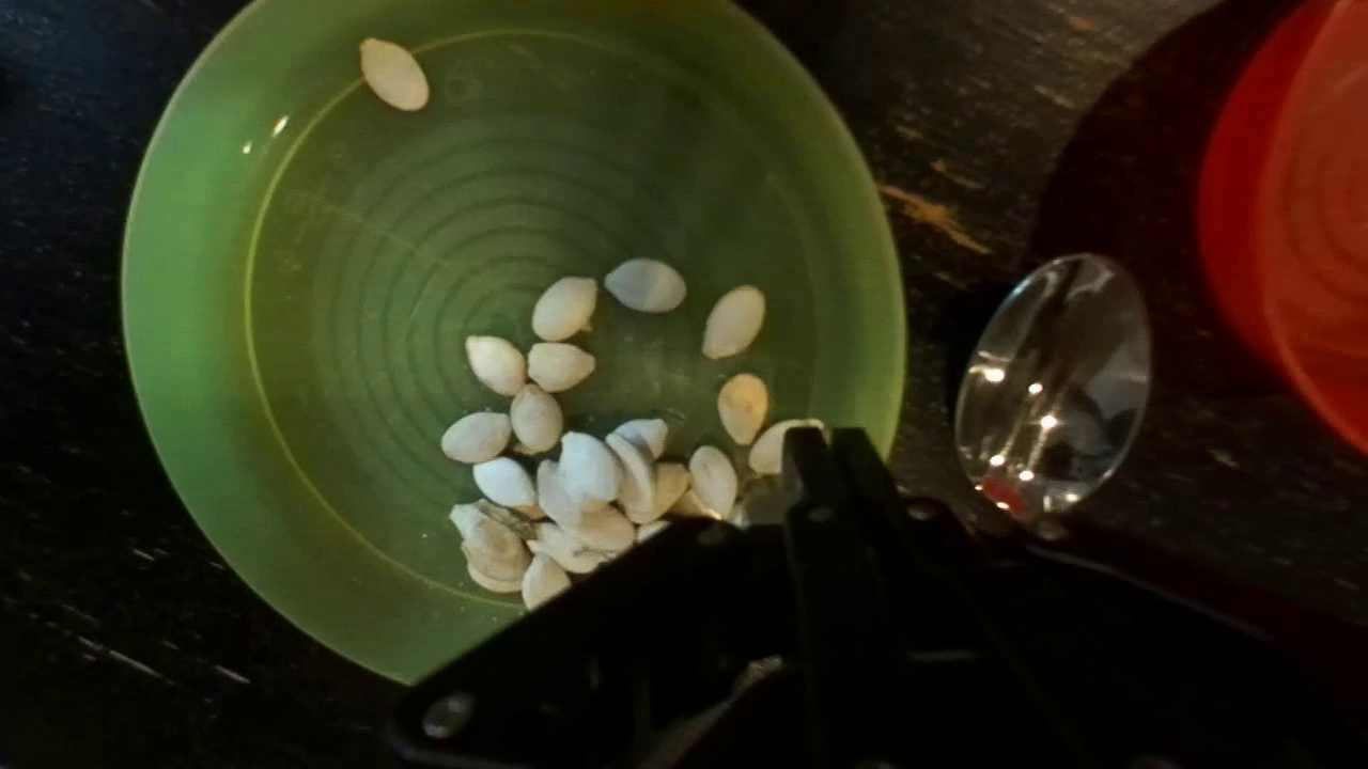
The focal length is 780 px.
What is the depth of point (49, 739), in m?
0.247
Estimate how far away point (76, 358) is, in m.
0.218
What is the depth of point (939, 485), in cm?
20.6
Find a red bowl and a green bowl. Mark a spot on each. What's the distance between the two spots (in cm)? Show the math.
Red bowl: at (1315, 214), depth ≈ 17.7 cm
Green bowl: at (192, 322), depth ≈ 19.6 cm
Offset in the image plane ≈ 26.6 cm
Depth offset = 19.6 - 17.7 = 1.9 cm
Straight-line distance = sqrt(offset in the image plane^2 + depth offset^2) = sqrt(26.6^2 + 1.9^2) = 26.7 cm
